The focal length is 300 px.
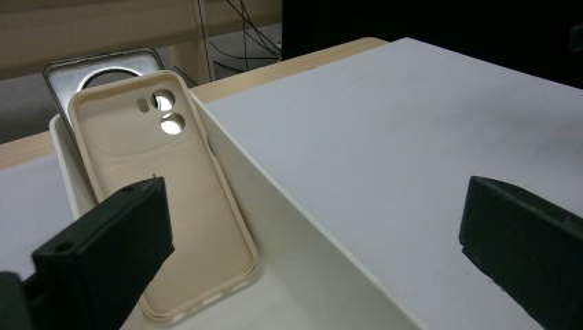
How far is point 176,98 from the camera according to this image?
235 millimetres

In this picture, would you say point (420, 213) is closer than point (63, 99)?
No

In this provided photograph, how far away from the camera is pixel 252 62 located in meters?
2.084

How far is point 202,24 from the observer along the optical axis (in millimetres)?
1549

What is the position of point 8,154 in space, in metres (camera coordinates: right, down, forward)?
(-0.346, -0.013, 0.363)

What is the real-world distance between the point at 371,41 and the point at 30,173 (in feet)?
2.157

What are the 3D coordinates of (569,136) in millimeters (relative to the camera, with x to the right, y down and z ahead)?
(349, -36, 371)

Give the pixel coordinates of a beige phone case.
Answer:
[171,206]

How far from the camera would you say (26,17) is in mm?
1159

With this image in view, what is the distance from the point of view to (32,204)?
0.909 feet

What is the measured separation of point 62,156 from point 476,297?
0.291 m

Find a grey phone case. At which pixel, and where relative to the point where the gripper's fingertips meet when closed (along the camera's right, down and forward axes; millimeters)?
(103, 68), offset (-153, -82, 113)

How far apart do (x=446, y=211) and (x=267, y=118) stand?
9.17 inches

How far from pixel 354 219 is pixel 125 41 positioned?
1.559 meters

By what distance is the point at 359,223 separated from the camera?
264mm

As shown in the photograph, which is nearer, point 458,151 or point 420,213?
point 420,213

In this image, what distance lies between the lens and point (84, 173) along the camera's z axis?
0.211 metres

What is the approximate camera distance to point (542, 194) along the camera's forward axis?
295 mm
